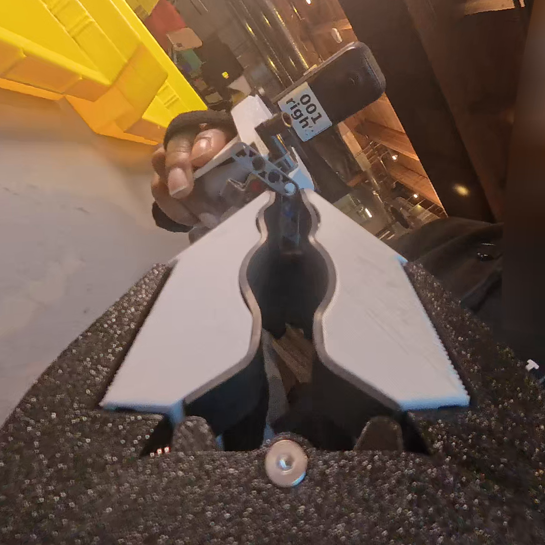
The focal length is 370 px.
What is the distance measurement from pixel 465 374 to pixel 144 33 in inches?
25.01

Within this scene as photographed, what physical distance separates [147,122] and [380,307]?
39.2 centimetres

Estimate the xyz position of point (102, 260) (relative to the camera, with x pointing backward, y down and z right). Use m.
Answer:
(-0.256, -0.011, -0.113)

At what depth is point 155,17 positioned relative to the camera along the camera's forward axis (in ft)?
8.758

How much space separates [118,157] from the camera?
1.320 feet

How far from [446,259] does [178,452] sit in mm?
366

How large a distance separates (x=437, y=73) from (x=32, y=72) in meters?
4.151

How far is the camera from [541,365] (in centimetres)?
25.3

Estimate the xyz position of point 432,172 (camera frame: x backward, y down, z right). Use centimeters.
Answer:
(-453.6, -134.4, 211.5)

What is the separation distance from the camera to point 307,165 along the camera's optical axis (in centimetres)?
27.0

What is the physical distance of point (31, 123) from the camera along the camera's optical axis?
0.289 m

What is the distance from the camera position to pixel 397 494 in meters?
0.052

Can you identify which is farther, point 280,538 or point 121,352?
point 121,352

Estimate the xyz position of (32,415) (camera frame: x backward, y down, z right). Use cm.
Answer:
(-6.8, 2.3, -4.0)

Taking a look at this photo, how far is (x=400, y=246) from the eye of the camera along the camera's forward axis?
0.432m

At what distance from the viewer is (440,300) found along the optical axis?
3.31 inches

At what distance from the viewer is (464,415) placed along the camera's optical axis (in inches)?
2.51

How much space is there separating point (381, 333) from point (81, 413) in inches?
2.25

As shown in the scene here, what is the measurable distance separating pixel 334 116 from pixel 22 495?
0.283 m
